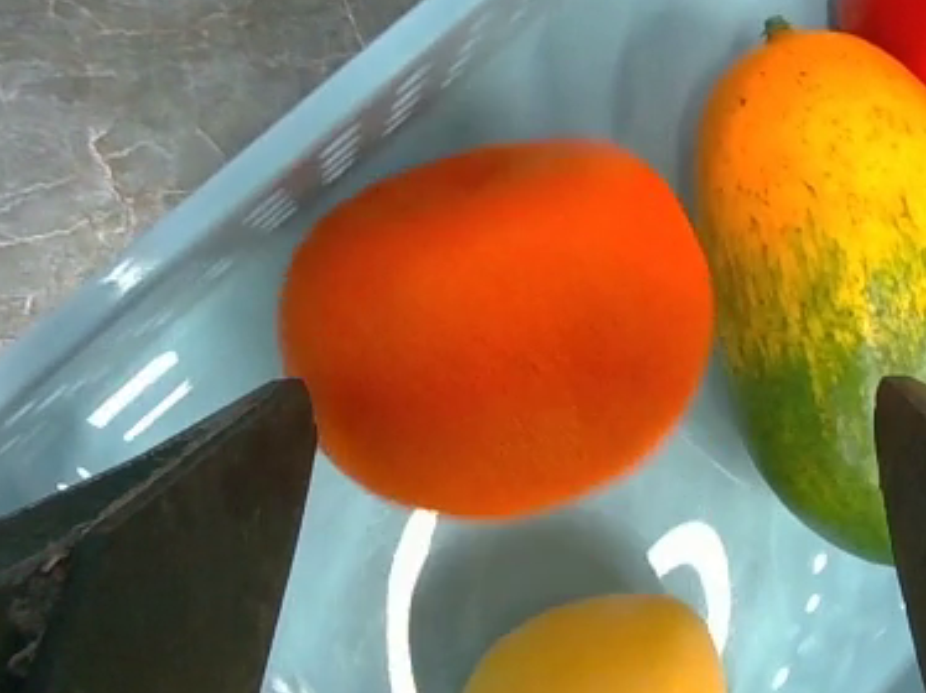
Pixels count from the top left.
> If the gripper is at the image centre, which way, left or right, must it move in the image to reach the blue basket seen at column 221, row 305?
left
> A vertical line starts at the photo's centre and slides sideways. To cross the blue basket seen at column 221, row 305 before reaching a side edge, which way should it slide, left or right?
left
